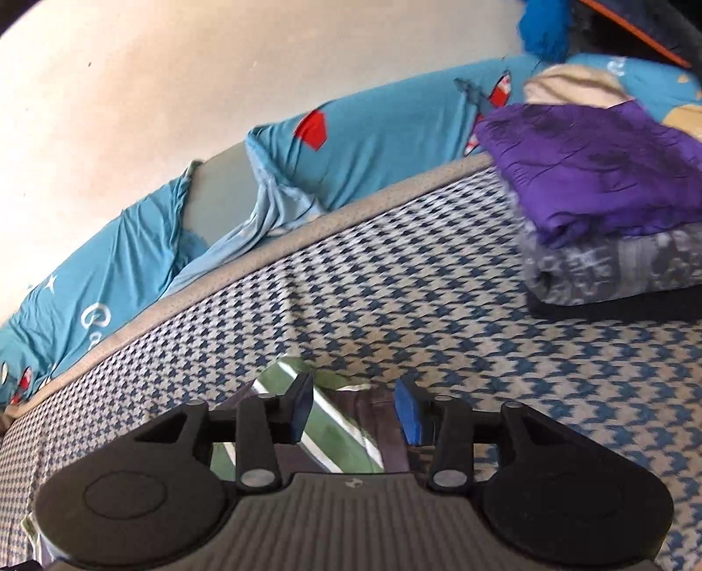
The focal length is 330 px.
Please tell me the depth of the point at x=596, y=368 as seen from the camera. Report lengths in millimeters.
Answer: 189 millimeters.
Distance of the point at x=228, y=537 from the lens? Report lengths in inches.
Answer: 1.6 inches.
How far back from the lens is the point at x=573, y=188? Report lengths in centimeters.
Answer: 16.6 centimeters.
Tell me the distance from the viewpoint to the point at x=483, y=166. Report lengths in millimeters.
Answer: 466 millimeters.
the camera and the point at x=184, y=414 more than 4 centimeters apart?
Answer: Yes.
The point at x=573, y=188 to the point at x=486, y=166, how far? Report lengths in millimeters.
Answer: 342 millimeters.
